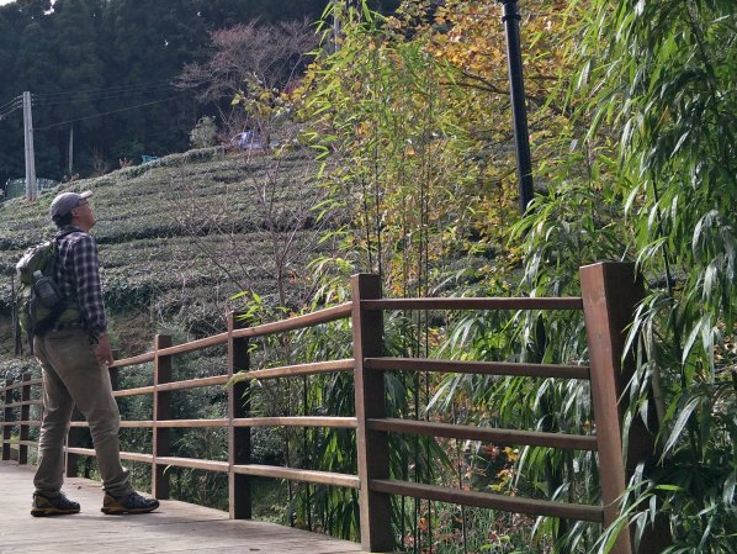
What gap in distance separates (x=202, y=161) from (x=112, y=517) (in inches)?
1417

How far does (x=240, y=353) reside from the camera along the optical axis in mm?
5970

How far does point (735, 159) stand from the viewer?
348 cm

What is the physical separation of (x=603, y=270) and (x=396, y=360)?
3.13 ft

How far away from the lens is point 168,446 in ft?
24.2

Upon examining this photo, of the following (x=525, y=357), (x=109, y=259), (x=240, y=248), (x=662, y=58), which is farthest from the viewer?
(x=109, y=259)

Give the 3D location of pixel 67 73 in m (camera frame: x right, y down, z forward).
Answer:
(-14.74, -9.93, 51.38)

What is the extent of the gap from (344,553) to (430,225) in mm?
2638

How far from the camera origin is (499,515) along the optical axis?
6.29 metres

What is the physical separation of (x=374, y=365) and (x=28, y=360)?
83.7 ft

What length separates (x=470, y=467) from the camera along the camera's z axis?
6.68 m

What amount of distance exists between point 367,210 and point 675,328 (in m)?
2.97

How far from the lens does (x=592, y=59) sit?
418 centimetres

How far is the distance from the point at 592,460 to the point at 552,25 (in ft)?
14.6

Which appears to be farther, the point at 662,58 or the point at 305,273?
the point at 305,273

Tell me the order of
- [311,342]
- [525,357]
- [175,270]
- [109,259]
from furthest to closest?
[109,259], [175,270], [311,342], [525,357]

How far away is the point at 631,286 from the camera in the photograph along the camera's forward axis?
3945mm

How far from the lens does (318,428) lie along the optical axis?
5.63 m

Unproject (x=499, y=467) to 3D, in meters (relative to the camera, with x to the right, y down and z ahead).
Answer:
(1.00, 1.45, 8.52)

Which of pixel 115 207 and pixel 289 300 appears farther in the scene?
pixel 115 207

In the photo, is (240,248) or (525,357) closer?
(525,357)

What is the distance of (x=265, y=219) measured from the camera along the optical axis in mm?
12864

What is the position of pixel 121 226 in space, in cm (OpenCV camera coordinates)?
(-823, -167, 3545)
